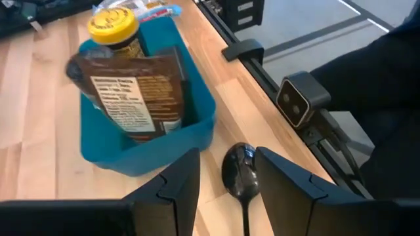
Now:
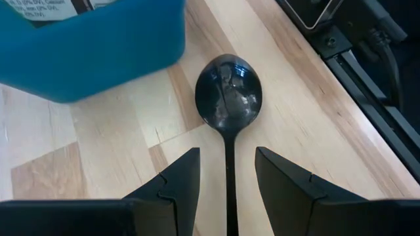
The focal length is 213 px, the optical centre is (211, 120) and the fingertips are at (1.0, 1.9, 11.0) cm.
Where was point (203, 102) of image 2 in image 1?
[227, 176]
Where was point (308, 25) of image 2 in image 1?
[294, 124]
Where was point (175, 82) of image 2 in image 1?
[207, 162]
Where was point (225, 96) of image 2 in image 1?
[241, 171]
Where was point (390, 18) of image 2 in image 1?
[340, 128]
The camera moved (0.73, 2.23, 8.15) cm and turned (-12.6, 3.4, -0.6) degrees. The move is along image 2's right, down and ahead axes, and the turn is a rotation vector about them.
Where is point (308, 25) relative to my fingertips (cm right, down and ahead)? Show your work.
Match in image 1: (294, 124)
Lens distortion: small
Without the rotation = (294, 124) rotated by (12.6, -3.4, 0.6) degrees = (281, 78)
Parallax in y = 78 - 25 = 53 px
Pixels from centre = 78 - 120 = -42 px
Depth = (focal length · move down - pixels from centre · move ahead) / parallax = (213 · 2.23 - (-42) · 8.15) / 53 = (474.99 - (-342.3)) / 53 = 817.29 / 53 = 15.4 cm
Right of the camera = (x - centre x) · depth / focal length = (308 - 211) · 15.4 / 213 = 7.0 cm
Down from the camera = (y - centre y) · depth / focal length = (25 - 120) · 15.4 / 213 = -6.9 cm
Offset = (right, down, depth) - fingertips = (7.0, -6.9, 15.4) - (1.0, 1.9, 11.0) = (6.0, -8.8, 4.4) cm
Between the fingers? no
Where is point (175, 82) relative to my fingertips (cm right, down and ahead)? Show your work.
Match in image 1: (207, 162)
Lens distortion: small
Without the rotation = (207, 162) rotated by (12.6, -3.4, 0.6) degrees = (194, 115)
Parallax in y = 115 - 82 = 33 px
Pixels from centre = 115 - 120 = -5 px
Depth = (focal length · move down - pixels from centre · move ahead) / parallax = (213 · 2.23 - (-5) · 8.15) / 33 = (474.99 - (-40.75)) / 33 = 515.74 / 33 = 15.6 cm
Right of the camera = (x - centre x) · depth / focal length = (175 - 211) · 15.6 / 213 = -2.6 cm
Down from the camera = (y - centre y) · depth / focal length = (82 - 120) · 15.6 / 213 = -2.8 cm
Offset = (right, down, depth) - fingertips = (-2.6, -2.8, 15.6) - (1.0, 1.9, 11.0) = (-3.6, -4.7, 4.6) cm
Between the fingers? no
